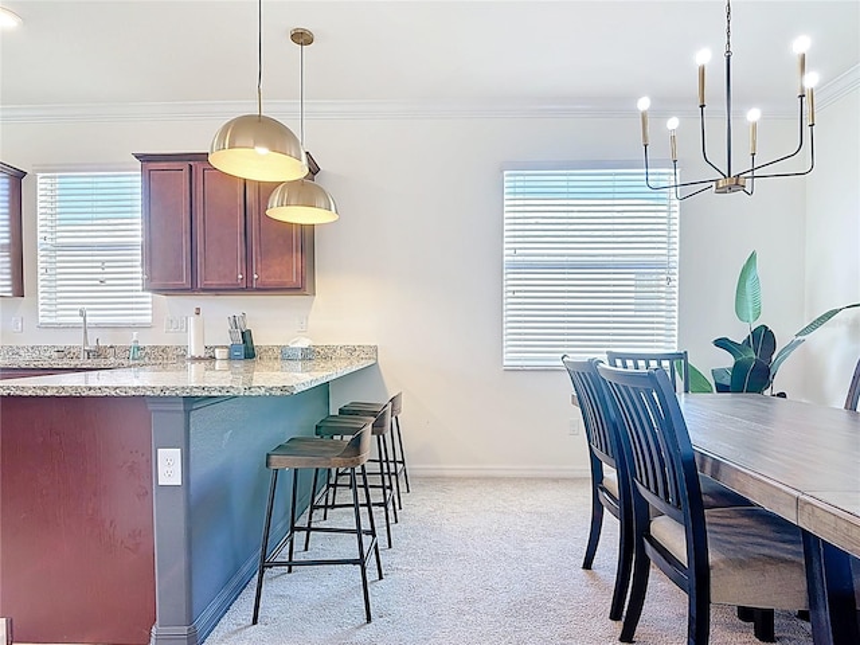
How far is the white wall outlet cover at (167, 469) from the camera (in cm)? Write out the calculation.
Edge pixels: (169, 448), (169, 486)
Physical span ≈ 13.2 cm
Span in pixels = 486 − 448 = 38 px
Focal length ≈ 520 px
Depth = focal length × physical span ÷ span in pixels = 520 × 13.2 ÷ 38 = 180.6 cm
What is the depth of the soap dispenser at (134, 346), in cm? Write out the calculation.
Edge pixels: (134, 332), (134, 361)
Physical span ≈ 21.7 cm
Span in pixels = 361 − 332 = 29 px
Depth = focal length × physical span ÷ span in pixels = 520 × 21.7 ÷ 29 = 389.1 cm
